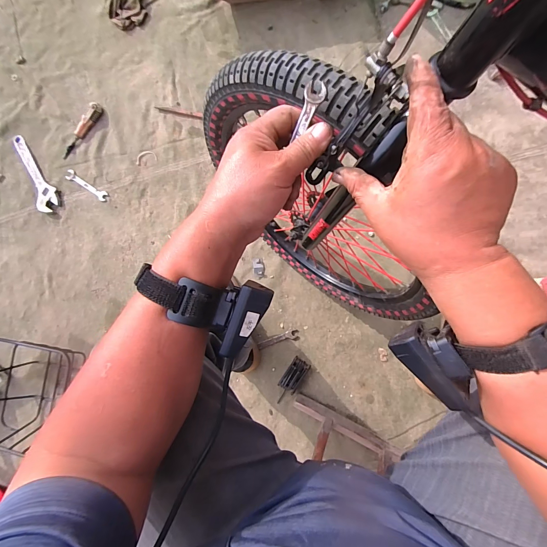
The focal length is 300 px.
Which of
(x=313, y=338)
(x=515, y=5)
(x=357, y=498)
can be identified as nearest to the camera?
(x=515, y=5)

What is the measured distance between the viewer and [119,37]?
84.9cm

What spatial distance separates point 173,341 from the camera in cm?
23.8

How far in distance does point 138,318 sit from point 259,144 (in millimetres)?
169

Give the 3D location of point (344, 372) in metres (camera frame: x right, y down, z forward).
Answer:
(0.173, 0.240, 0.724)

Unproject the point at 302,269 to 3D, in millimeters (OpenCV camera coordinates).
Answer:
(71, -9, 721)

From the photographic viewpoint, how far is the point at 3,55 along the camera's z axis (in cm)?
86.4

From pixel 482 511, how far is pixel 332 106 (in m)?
0.408

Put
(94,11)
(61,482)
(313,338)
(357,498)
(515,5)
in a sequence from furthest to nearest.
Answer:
(94,11) > (313,338) > (357,498) > (61,482) > (515,5)

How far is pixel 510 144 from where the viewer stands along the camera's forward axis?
0.719m

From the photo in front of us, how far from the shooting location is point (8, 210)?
33.46 inches

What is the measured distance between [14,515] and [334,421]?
63.9cm

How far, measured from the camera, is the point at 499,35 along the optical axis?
0.177 m

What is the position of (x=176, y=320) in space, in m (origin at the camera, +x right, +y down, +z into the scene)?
(-0.077, 0.037, 0.236)

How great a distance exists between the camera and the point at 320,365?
74.1cm

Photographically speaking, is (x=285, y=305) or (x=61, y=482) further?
(x=285, y=305)

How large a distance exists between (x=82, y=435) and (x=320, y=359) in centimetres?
59.5

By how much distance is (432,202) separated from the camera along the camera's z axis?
0.198 m

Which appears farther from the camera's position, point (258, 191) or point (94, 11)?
point (94, 11)

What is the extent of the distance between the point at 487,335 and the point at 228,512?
30.4 centimetres

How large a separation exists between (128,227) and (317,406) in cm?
69.7

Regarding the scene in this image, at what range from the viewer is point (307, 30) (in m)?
0.799

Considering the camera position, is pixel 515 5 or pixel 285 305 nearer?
pixel 515 5
